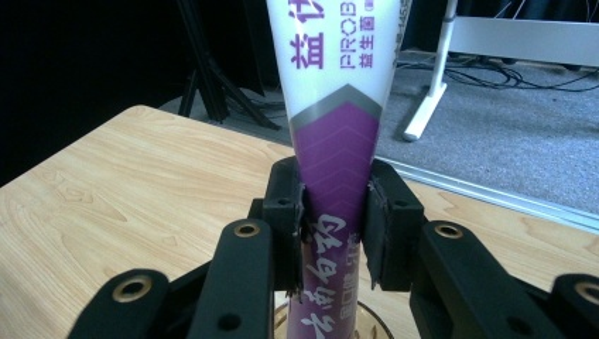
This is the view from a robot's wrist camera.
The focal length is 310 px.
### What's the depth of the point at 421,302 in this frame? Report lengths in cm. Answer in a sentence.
The point at 421,302 sits 7.2 centimeters from the camera.

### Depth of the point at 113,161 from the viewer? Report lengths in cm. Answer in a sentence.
From where the picture was taken, the point at 113,161 is about 45.7 centimeters away.

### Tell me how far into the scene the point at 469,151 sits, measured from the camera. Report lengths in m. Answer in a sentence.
The distance from the camera to the point at 469,151 is 1.253 meters.

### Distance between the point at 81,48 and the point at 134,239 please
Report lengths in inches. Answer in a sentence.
The distance from the point at 81,48 to the point at 134,239 is 40.4 inches.

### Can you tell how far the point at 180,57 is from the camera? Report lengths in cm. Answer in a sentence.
Seen from the camera, the point at 180,57 lies at a depth of 144.4 centimeters.

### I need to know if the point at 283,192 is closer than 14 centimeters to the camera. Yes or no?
yes

